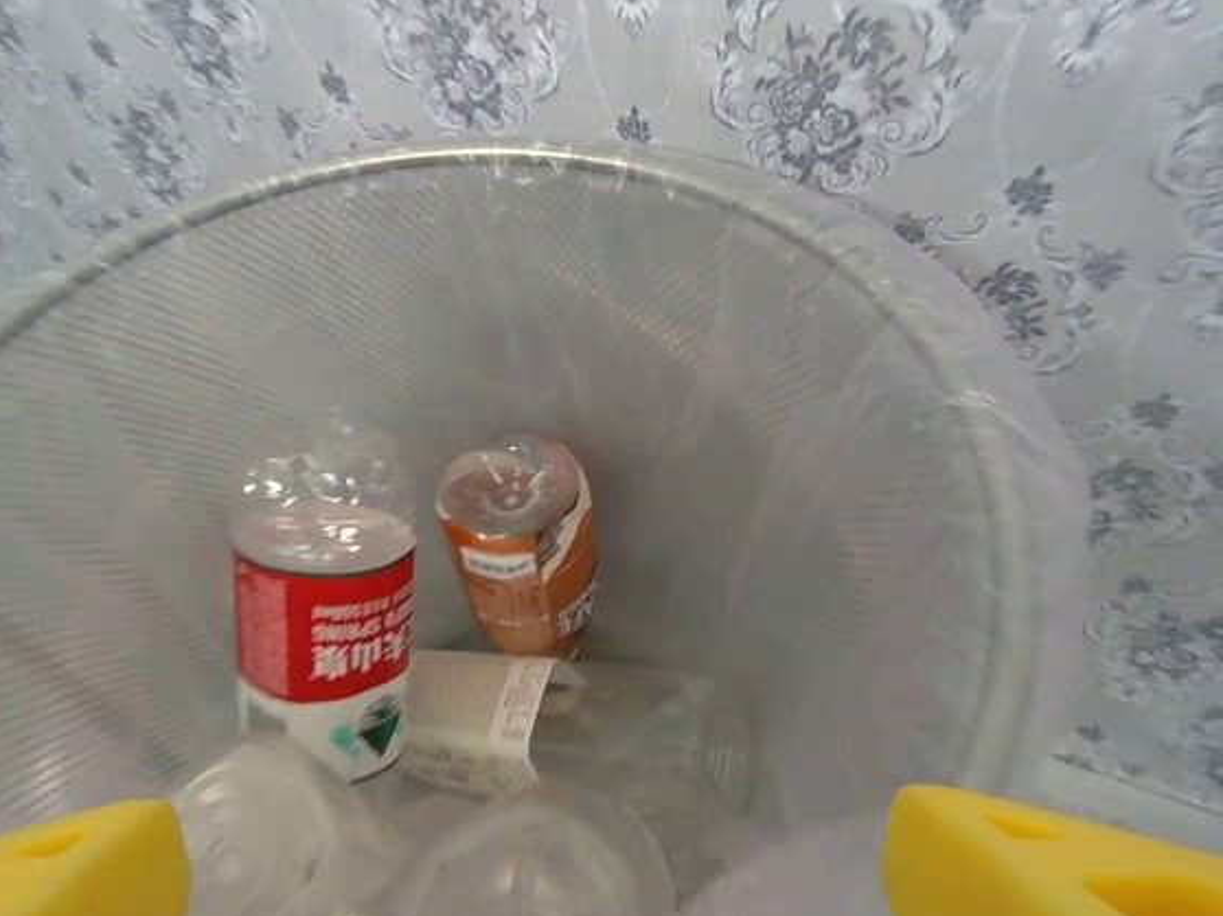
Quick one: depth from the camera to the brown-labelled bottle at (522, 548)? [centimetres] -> 31.8
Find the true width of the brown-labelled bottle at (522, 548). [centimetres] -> 5.9
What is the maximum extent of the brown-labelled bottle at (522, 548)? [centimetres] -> 9.2
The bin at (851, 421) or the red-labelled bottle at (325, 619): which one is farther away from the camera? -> red-labelled bottle
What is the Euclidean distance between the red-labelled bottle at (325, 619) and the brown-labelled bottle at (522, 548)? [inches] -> 3.0
